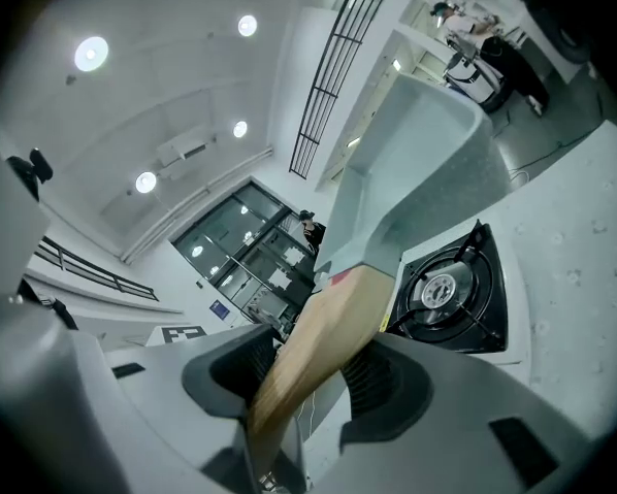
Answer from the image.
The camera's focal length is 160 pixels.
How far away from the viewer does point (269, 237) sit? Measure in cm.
Around 506.4cm.
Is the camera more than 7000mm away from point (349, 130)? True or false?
false
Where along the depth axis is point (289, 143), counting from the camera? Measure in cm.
Depth: 523.6cm.
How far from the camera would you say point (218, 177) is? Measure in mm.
4666mm or so.
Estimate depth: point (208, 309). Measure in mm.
It's roughly 3405mm from the lens.
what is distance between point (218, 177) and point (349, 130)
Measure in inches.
It comes to 179.9in.
